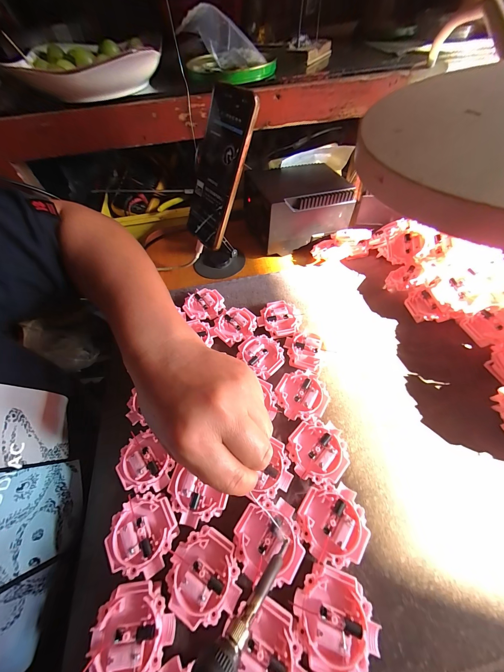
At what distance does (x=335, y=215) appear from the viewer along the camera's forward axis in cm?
38.4

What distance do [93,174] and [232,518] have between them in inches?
28.51

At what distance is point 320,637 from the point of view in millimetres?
164

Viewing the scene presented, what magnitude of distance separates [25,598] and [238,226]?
0.491 m

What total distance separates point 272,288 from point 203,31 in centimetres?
36.8

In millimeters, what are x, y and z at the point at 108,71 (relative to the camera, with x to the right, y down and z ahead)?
(-169, -311, 293)

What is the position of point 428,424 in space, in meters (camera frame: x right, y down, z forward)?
(0.176, 0.089, 0.248)

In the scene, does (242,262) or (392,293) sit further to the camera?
(242,262)

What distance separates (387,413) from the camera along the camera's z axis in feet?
0.840

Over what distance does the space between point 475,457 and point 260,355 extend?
225mm

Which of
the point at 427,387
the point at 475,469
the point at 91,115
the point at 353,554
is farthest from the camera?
the point at 91,115

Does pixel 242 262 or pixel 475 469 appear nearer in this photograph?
pixel 475 469

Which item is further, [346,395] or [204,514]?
[346,395]

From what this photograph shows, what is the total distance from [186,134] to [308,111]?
19.1 cm

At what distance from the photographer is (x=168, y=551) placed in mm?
194

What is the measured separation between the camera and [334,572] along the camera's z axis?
184 mm

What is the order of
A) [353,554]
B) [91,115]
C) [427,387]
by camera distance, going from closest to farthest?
[353,554], [427,387], [91,115]

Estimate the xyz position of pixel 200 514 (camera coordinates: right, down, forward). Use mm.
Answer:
(-42, 148, 206)

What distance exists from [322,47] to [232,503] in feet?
2.101

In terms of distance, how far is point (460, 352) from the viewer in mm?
293

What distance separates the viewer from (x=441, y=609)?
17.9 cm

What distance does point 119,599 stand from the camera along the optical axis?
180 millimetres

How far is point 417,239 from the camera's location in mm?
337
